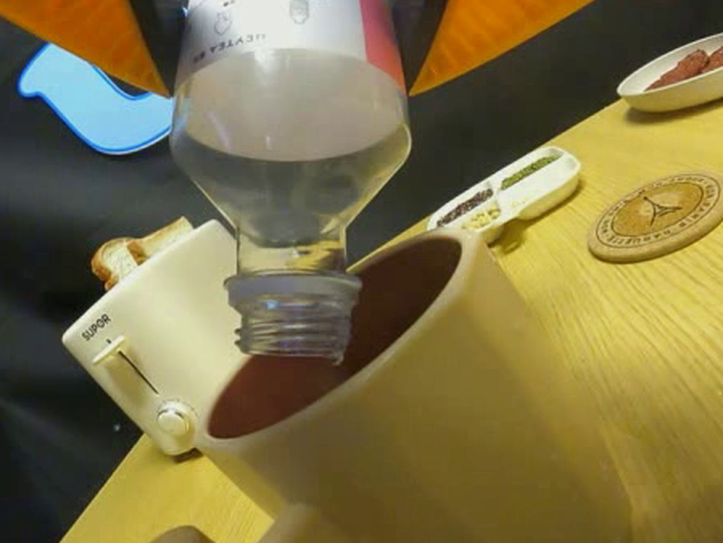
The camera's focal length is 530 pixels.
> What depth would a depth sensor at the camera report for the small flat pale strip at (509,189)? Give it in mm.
419 mm
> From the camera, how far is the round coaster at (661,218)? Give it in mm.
250 mm
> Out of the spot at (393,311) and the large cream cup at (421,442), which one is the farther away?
The spot at (393,311)
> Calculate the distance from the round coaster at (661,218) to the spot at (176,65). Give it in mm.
245 mm
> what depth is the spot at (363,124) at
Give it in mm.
111 mm
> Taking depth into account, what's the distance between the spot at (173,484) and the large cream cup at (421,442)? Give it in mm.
425 mm
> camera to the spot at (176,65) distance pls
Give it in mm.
122 mm
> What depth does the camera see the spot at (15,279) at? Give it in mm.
798 mm
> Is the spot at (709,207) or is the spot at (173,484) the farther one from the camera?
The spot at (173,484)
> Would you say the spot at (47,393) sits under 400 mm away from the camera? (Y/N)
N
